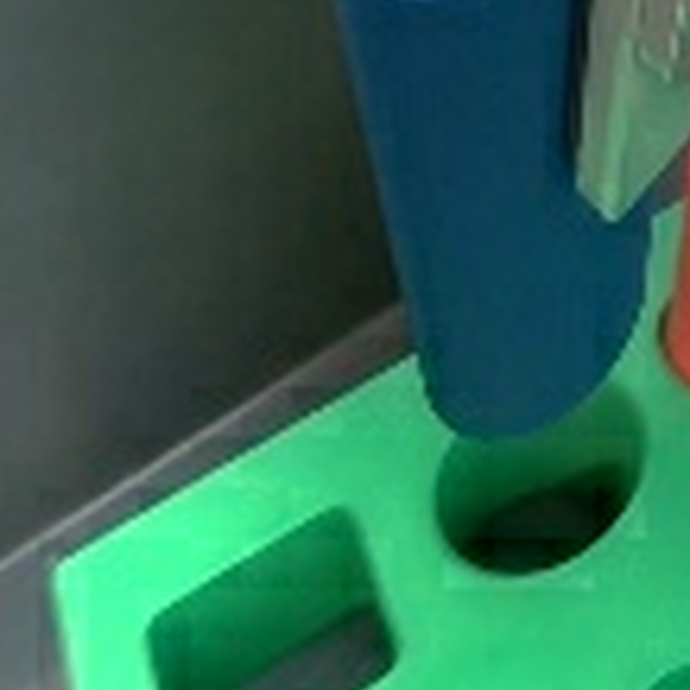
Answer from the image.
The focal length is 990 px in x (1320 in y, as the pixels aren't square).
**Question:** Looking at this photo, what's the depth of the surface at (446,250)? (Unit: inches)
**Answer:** The estimated depth of the surface at (446,250) from the camera is 6 inches.

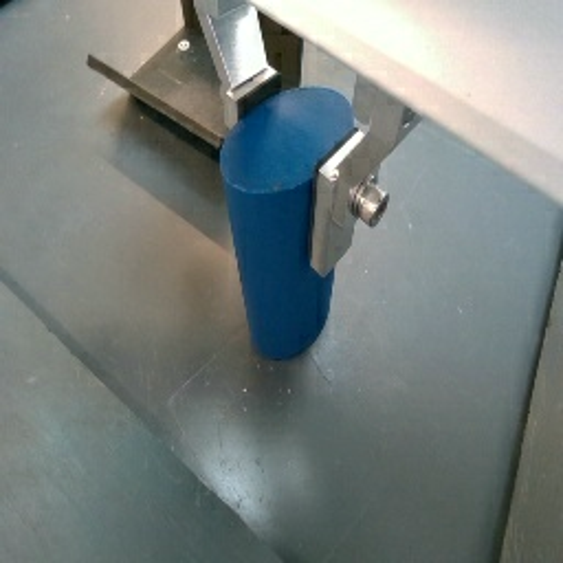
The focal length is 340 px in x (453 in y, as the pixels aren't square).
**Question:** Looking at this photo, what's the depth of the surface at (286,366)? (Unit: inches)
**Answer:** The estimated depth of the surface at (286,366) from the camera is 8 inches.

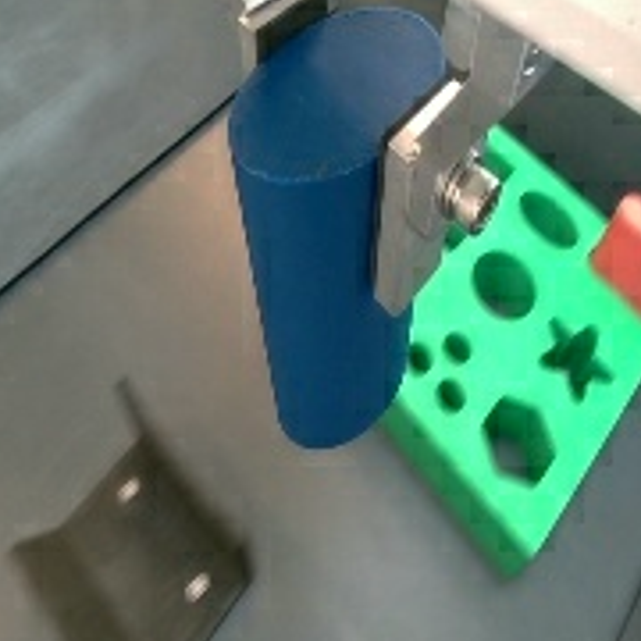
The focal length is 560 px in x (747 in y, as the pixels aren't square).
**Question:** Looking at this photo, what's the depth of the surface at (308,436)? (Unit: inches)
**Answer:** The estimated depth of the surface at (308,436) from the camera is 7 inches.

